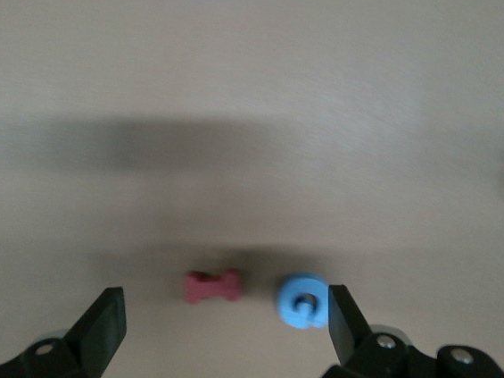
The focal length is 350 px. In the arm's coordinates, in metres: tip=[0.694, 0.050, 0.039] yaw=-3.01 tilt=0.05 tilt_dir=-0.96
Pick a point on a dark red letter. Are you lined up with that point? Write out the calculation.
Dark red letter: pixel (213, 285)
Spot straight below the gripper: (233, 257)
Gap right in the picture: about -0.012 m
Gap up in the picture: about -0.014 m
Picture right, in the arm's axes = (cos(yaw), sin(yaw)) = (cos(-3.01), sin(-3.01)) = (-0.991, -0.131)
Picture up, in the arm's axes = (-sin(yaw), cos(yaw)) = (0.131, -0.991)
Move = gap right * picture right + gap up * picture up = -0.012 * (-0.991, -0.131) + (-0.014) * (0.131, -0.991) = (0.010, 0.015) m
Goal = tip + move = (0.694, 0.050) + (0.010, 0.015) = (0.704, 0.065) m
Length of the move = sqrt(0.010^2 + 0.015^2) = 0.018 m
Lined up (within 0.02 m)? 0.018 < 0.02, so yes
